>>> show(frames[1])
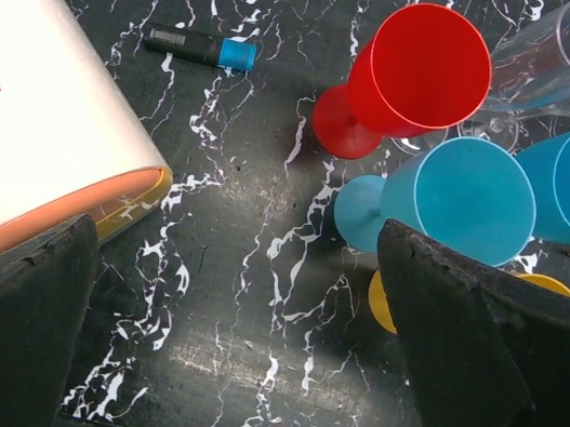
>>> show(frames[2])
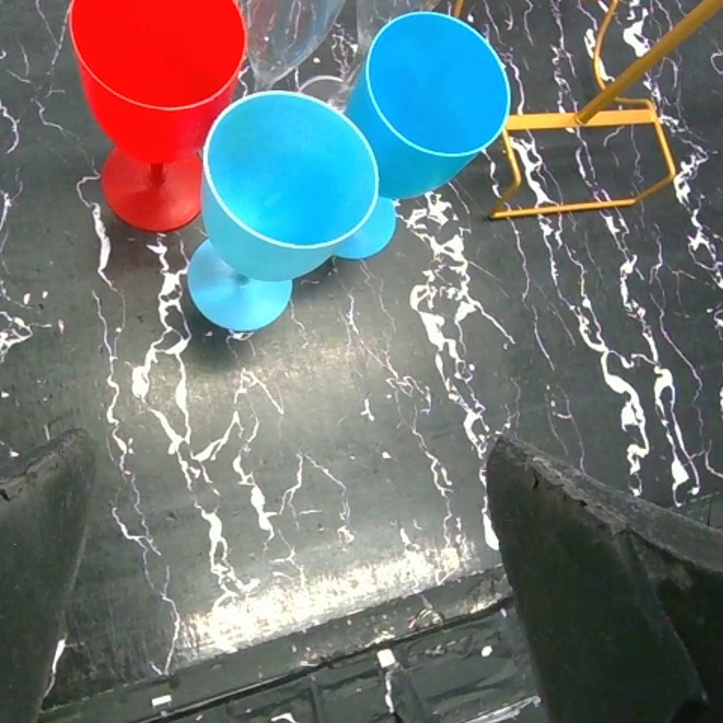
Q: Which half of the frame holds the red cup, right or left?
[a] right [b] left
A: b
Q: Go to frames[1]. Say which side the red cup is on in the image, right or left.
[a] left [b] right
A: b
